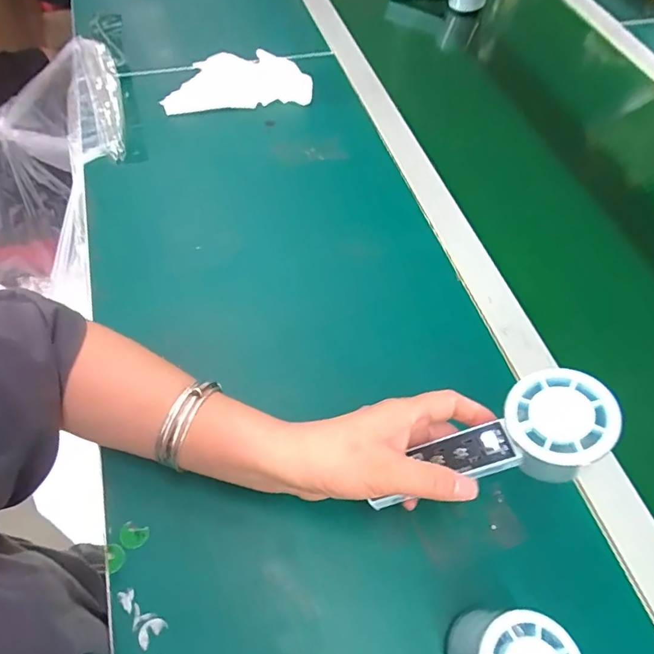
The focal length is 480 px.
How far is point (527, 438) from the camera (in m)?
0.279
